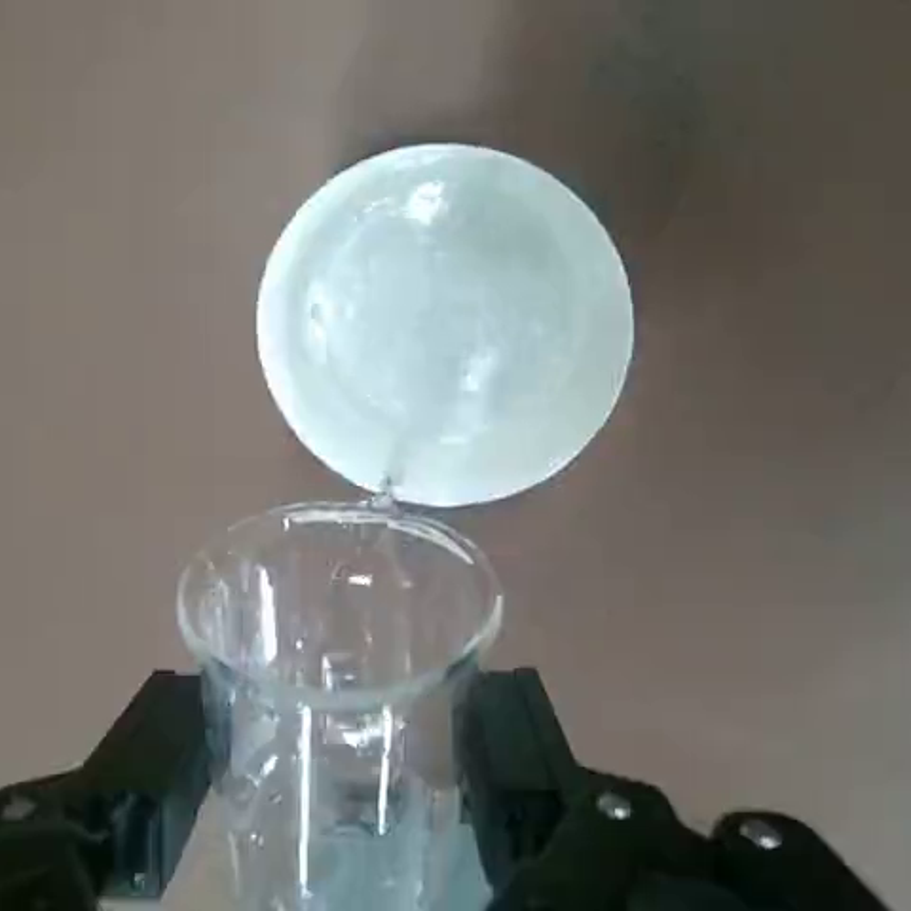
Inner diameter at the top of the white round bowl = 11.0 centimeters
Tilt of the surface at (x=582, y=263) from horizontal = 40°
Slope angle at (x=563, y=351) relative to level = 37°
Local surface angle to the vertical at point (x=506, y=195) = 45°
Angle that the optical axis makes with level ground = 63°
